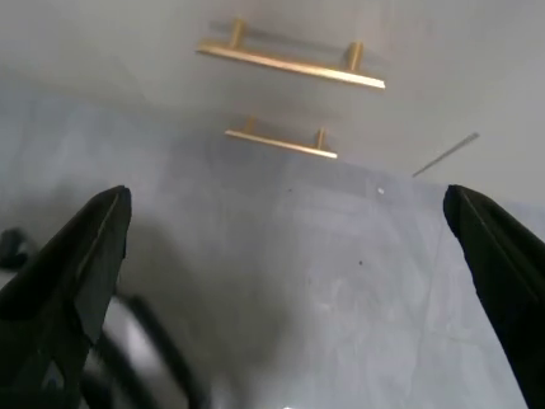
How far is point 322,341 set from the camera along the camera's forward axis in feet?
2.314

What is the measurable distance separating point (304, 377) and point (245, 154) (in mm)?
400

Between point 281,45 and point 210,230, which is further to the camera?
point 210,230

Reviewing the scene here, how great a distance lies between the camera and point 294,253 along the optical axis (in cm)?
73.1

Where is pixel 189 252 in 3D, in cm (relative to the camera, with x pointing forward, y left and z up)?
(73.2, 14.6, -8.4)

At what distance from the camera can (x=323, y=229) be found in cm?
73.7

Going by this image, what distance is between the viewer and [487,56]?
11.97 inches

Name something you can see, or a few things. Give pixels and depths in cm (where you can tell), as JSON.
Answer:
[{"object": "gold drawer handles", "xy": [290, 65]}, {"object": "grey floor", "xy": [363, 283], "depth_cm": 72.1}]

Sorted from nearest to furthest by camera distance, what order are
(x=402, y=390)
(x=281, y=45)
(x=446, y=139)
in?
(x=281, y=45) < (x=446, y=139) < (x=402, y=390)

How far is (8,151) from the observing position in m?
0.765

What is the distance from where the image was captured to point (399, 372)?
693 mm

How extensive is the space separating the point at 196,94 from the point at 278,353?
1.480 ft

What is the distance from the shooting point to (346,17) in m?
0.292

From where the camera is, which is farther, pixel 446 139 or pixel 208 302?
pixel 208 302

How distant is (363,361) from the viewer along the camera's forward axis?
69.8 centimetres

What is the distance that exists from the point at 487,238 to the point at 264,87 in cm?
35.2

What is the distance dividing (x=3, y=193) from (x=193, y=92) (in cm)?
50.2

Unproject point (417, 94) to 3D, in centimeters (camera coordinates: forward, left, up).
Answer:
(38.5, -13.2, 10.1)
